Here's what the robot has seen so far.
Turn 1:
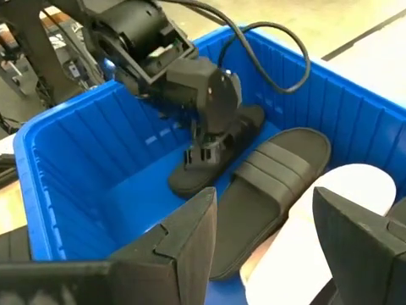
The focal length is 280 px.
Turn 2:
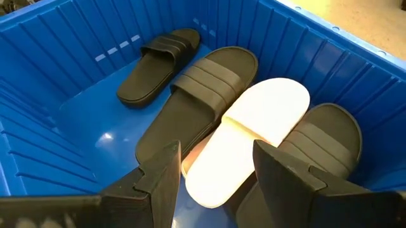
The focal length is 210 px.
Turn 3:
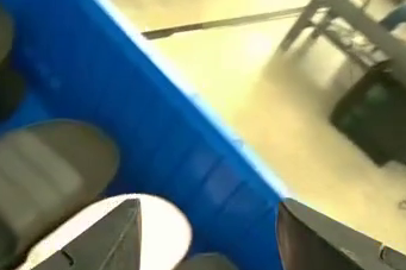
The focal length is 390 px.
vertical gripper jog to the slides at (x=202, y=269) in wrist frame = down 6.6 inches
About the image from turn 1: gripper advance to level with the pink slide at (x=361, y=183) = 9.3 inches
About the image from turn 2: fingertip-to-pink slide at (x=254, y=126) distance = 8.4 inches
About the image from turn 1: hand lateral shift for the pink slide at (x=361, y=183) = right 5.8 inches
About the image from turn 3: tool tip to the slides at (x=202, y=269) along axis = 7.6 inches
